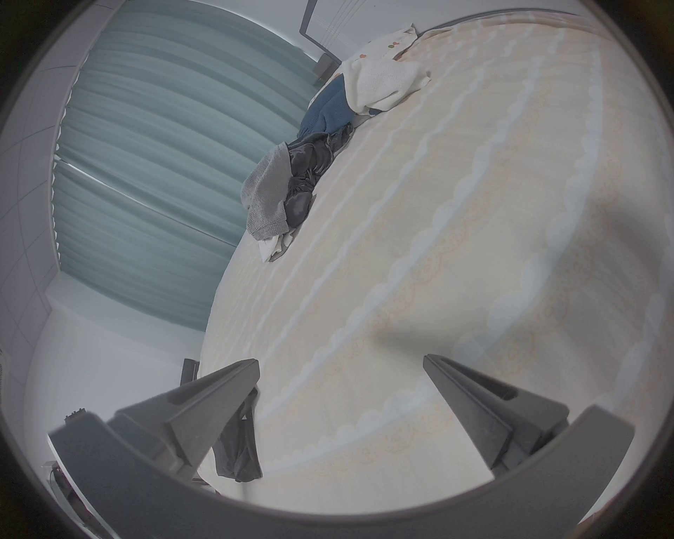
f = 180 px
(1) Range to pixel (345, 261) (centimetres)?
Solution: ~19.7 centimetres
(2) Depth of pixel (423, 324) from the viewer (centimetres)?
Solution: ~11.0 centimetres
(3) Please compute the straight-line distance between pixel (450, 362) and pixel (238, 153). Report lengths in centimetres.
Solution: ~166.4 centimetres
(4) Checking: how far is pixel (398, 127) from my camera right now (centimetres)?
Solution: ~21.6 centimetres
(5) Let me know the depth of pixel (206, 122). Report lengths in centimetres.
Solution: ~93.3 centimetres
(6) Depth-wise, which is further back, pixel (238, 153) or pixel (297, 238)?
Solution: pixel (238, 153)
